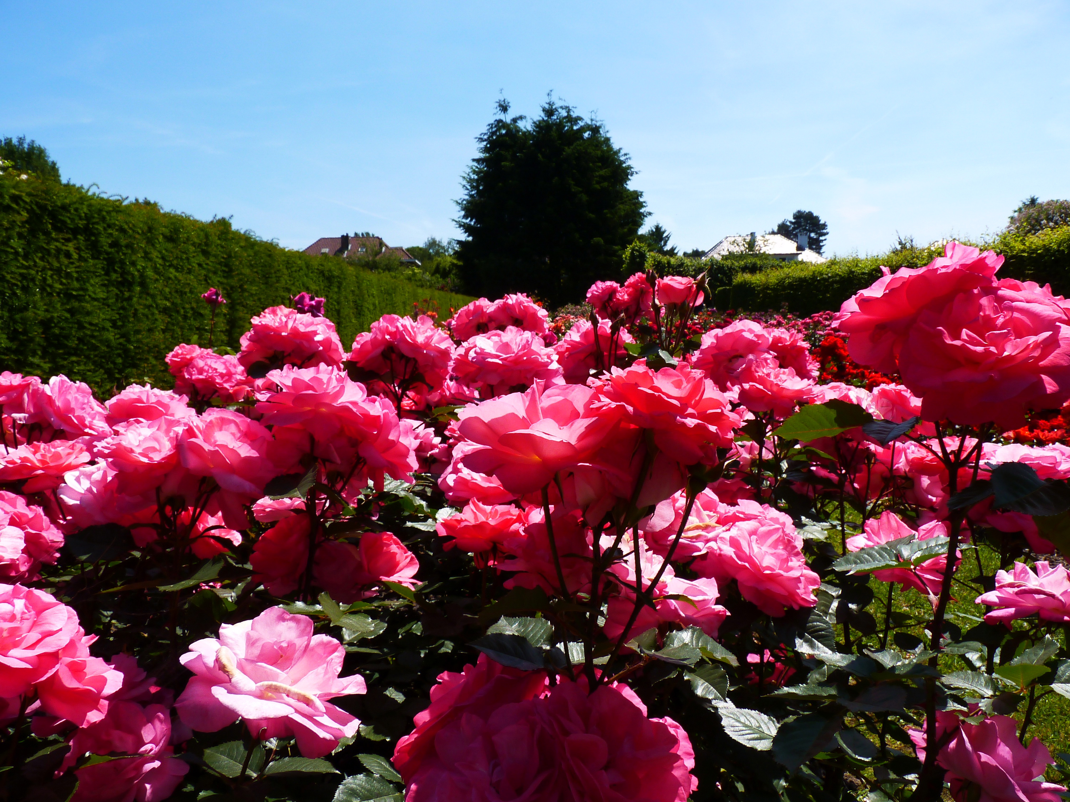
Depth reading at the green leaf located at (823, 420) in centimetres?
43.0 cm
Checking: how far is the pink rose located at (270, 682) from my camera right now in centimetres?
39.3 cm
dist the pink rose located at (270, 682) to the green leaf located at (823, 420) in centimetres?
33.0 cm
